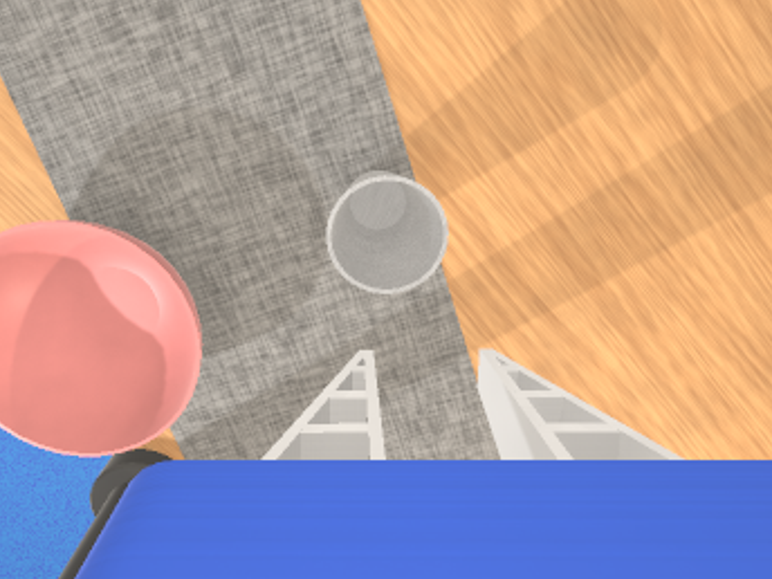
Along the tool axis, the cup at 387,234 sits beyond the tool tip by 9.3 inches.
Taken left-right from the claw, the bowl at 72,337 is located 10.6 inches left.
